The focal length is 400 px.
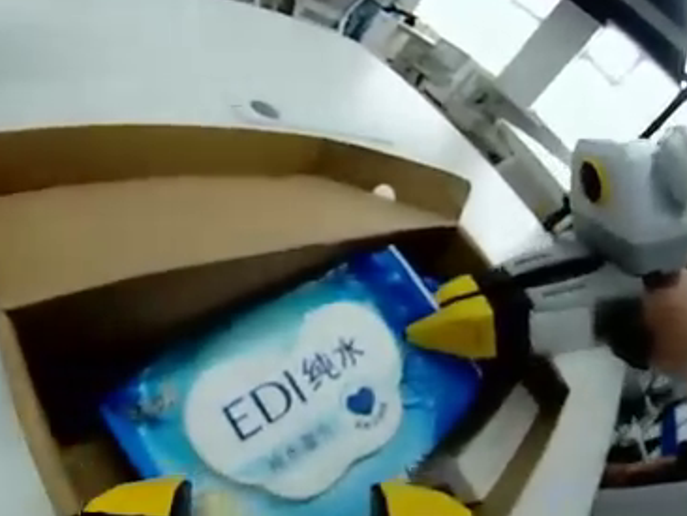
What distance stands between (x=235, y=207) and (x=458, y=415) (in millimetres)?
165

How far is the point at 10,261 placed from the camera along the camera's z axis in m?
0.105

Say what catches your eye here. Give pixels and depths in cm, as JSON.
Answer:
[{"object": "blue wipes pack", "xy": [299, 417], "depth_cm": 15.4}]

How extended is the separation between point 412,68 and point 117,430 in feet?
16.011

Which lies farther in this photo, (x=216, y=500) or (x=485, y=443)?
(x=485, y=443)

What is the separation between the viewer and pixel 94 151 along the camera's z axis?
8.39 inches

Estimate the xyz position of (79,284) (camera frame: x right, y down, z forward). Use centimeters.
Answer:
(-8.2, 0.7, 10.4)

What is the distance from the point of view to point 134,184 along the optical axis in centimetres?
23.0

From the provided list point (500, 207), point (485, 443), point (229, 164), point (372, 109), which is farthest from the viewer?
point (500, 207)

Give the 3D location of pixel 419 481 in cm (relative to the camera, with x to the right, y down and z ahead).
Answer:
(4.6, 11.9, 19.0)

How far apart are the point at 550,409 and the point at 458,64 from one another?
185.50 inches

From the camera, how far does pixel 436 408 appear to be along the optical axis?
187 millimetres

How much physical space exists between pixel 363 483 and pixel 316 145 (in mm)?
297

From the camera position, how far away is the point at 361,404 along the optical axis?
0.172 m

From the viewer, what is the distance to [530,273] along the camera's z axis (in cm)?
21.6

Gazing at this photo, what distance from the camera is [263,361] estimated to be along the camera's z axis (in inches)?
6.42

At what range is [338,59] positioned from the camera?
0.843 m

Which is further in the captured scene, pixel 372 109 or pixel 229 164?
pixel 372 109
